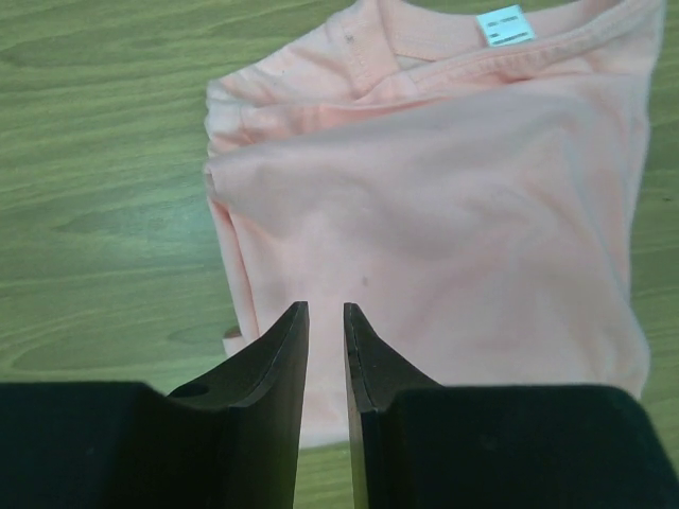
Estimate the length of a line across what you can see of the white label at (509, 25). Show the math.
True size: about 2.4 cm
Edge pixels: (483, 33), (527, 21)
Size in the image = sqrt((527 - 483)^2 + (33 - 21)^2) = 46 px
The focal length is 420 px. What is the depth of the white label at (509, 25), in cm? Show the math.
Depth = focal length * true size / size in the image = 420 * 2.4 / 46 = 21.9 cm
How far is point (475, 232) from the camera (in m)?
0.222
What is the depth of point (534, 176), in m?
0.220
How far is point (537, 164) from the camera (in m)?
0.219
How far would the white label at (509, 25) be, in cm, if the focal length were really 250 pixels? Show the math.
Depth = focal length * true size / size in the image = 250 * 2.4 / 46 = 13.0 cm
